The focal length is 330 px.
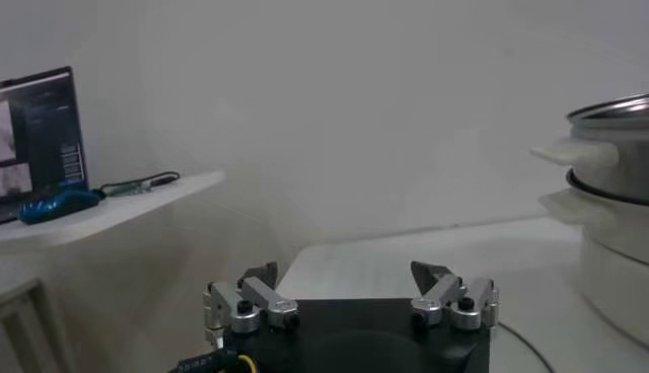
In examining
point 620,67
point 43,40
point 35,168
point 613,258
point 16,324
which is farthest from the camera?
point 16,324

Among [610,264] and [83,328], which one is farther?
[83,328]

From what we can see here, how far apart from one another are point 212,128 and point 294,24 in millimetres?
284

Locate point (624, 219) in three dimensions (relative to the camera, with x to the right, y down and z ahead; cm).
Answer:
(27.1, 2.7, 30.1)

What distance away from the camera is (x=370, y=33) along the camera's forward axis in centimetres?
64.3

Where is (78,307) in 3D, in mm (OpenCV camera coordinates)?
(-724, 342, 957)

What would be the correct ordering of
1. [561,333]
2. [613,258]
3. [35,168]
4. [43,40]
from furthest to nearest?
[43,40]
[35,168]
[561,333]
[613,258]

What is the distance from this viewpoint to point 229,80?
71.5 centimetres

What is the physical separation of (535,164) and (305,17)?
1.764 feet

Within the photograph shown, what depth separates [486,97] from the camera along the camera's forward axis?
635mm

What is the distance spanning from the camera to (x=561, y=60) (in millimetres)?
599

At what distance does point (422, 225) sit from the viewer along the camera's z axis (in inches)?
28.10

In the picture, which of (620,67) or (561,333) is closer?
(561,333)

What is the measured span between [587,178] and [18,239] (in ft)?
1.976

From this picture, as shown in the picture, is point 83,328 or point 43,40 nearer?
point 43,40

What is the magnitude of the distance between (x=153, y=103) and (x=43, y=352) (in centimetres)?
84.0

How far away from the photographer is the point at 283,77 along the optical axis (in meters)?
0.693

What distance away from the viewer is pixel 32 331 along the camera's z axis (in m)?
0.960

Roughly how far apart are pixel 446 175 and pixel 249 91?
17.70 inches

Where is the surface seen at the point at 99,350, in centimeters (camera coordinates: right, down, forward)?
(-67.9, 47.8, 98.2)

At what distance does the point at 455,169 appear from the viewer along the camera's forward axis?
0.676 metres

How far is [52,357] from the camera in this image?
3.287 ft

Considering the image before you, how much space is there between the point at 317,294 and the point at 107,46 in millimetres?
721
